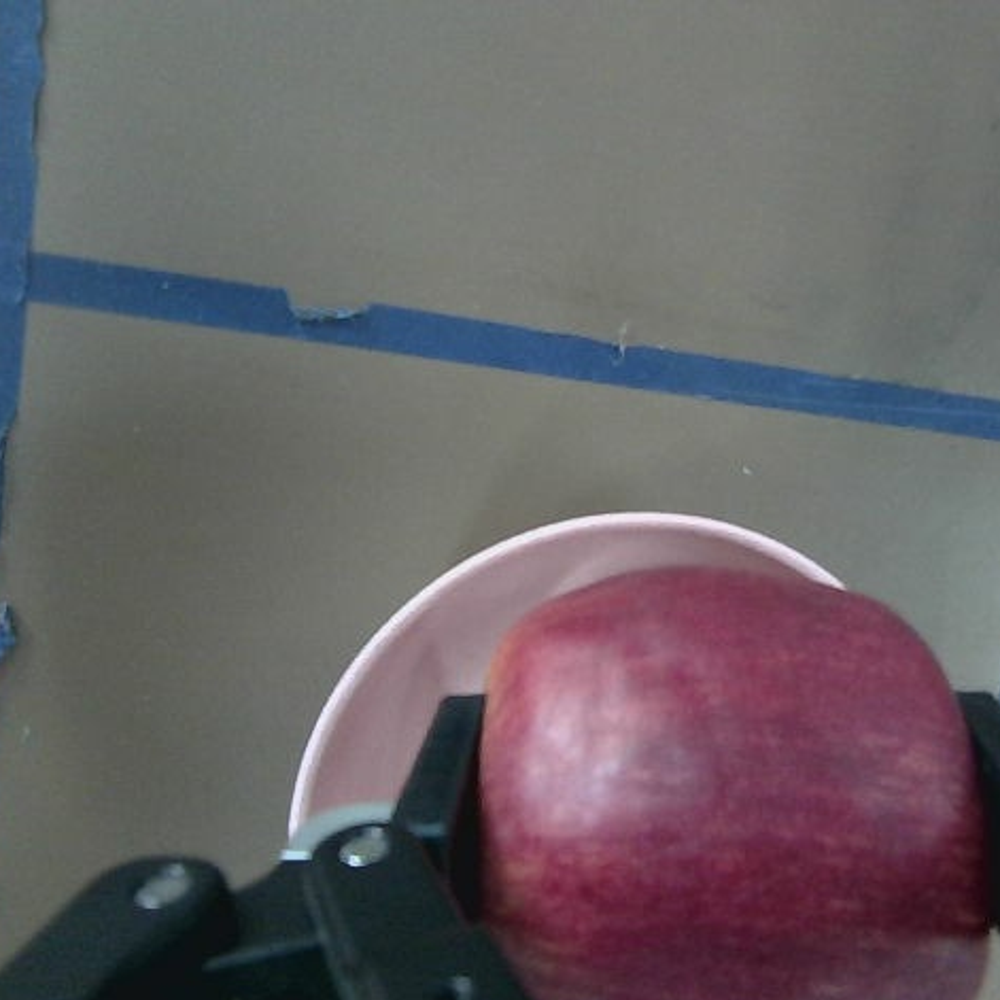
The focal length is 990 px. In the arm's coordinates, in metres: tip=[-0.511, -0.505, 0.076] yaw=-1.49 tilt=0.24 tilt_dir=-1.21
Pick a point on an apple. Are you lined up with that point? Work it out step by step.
Apple: pixel (733, 826)
Where the gripper would land: (715, 746)
Offset right in the image ~ -0.008 m
Offset up in the image ~ 0.007 m (measured parallel to the ground, though from here the point appears below the landing spot)
Image right, in the arm's axes = (cos(yaw), sin(yaw)) = (cos(-1.49), sin(-1.49)) = (0.081, -0.997)
Image up, in the arm's axes = (-sin(yaw), cos(yaw)) = (0.997, 0.081)
Move = offset right * image right + offset up * image up = -0.008 * (0.081, -0.997) + 0.007 * (0.997, 0.081) = (0.006, 0.009) m
Goal = tip + move = (-0.511, -0.505) + (0.006, 0.009) = (-0.505, -0.496) m
Length of the move = sqrt(0.006**2 + 0.009**2) = 0.011 m
Lined up (within 0.02 m)? 0.011 < 0.02, so yes
